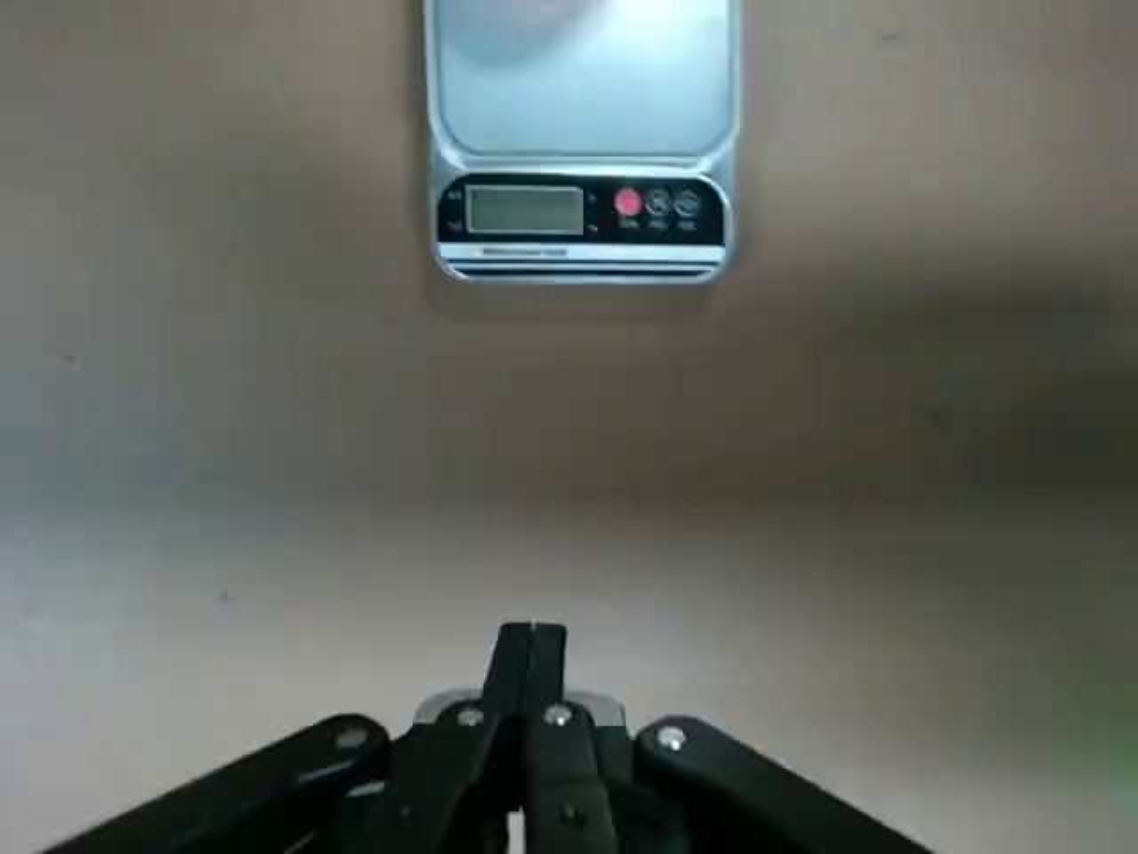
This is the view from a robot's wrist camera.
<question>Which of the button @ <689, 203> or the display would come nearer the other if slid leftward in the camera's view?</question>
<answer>the button</answer>
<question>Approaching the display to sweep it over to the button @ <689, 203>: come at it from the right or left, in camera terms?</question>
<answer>left</answer>
